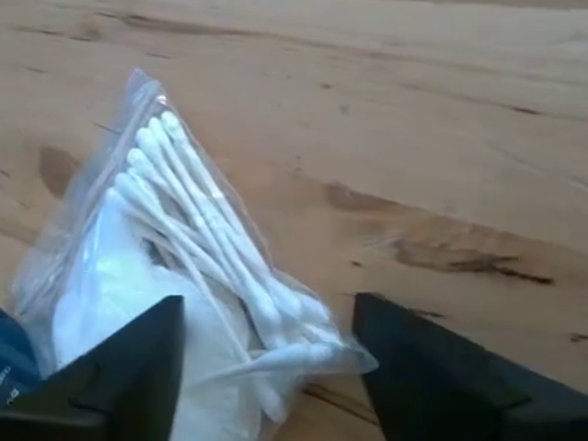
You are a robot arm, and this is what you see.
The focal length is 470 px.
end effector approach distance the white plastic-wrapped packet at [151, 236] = 22 mm
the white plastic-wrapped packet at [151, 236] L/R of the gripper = Left
